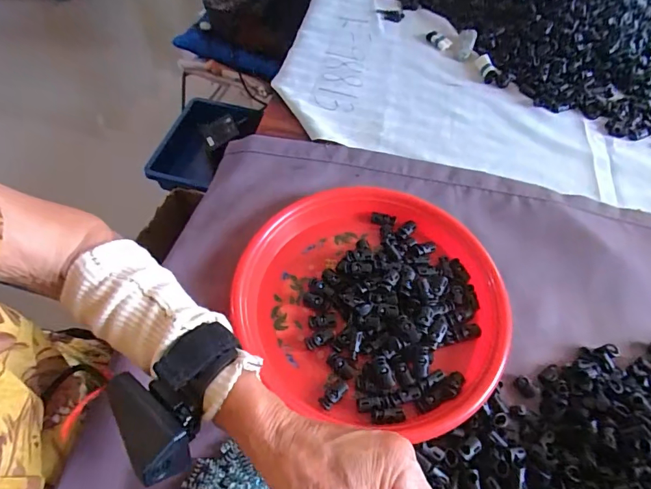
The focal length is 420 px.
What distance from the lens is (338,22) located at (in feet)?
2.288

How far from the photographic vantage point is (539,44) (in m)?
0.627

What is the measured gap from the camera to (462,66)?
64.6 centimetres

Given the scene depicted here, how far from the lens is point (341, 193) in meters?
0.467

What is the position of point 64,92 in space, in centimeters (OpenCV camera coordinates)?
(-114.4, -66.8, 184.2)

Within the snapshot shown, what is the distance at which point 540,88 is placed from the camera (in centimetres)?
60.8

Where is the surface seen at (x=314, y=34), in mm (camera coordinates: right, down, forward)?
(-18, -339, 678)

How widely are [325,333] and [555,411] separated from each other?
0.211 meters

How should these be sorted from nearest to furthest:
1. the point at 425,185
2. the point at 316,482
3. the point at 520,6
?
the point at 316,482 → the point at 425,185 → the point at 520,6

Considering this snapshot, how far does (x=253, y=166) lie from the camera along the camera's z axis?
0.518 m

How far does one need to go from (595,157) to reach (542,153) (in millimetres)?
65

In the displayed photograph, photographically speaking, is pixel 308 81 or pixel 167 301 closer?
pixel 167 301

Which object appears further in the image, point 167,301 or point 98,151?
point 98,151

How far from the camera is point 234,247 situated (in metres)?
0.464

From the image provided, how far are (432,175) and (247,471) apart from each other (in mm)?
374

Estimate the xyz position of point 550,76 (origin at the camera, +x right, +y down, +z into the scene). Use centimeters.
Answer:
(32.9, -24.5, 61.3)

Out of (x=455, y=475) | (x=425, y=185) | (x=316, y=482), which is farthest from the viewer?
(x=425, y=185)

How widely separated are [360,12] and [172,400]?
0.686 meters

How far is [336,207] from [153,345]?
0.841 ft

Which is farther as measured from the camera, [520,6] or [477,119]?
[520,6]

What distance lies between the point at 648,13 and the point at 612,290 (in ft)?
1.808

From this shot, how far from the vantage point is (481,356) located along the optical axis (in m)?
0.384

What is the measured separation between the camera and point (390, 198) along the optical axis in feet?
1.520
